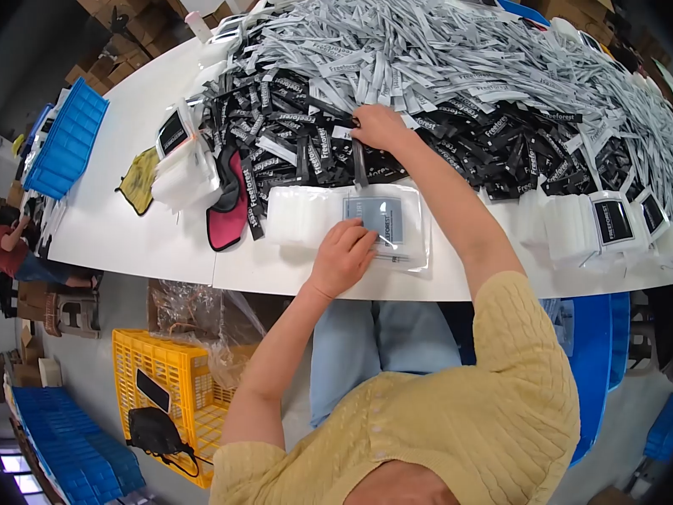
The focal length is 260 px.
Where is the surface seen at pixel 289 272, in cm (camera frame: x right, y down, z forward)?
(-8.4, 3.5, 46.1)

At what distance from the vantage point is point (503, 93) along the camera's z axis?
35.3 cm

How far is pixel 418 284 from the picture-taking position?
411mm

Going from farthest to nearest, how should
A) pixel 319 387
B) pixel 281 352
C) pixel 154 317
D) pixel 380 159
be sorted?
pixel 154 317
pixel 319 387
pixel 380 159
pixel 281 352

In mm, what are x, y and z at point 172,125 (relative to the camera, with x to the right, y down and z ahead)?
(-391, -304, 471)

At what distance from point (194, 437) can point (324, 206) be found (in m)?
0.679

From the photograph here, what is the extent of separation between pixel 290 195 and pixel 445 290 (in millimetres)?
312

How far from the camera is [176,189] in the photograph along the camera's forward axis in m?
0.425

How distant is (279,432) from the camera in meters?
0.276

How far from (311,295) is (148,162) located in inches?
26.62

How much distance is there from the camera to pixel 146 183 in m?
0.587

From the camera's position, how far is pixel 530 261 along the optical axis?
380 millimetres

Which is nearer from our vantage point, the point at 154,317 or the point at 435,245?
the point at 435,245

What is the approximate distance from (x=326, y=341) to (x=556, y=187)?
556mm

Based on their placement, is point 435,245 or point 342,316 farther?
point 342,316

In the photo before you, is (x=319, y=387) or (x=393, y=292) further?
(x=319, y=387)

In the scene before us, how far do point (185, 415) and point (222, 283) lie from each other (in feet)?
1.327

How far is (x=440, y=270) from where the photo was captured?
413mm

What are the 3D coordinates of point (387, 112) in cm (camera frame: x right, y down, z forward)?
(8.4, -22.6, 36.8)

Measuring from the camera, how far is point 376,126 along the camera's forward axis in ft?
1.215

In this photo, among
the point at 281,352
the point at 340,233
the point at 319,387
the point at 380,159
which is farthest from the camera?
the point at 319,387

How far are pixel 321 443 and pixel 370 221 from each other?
33.9 cm

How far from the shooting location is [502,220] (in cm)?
41.5
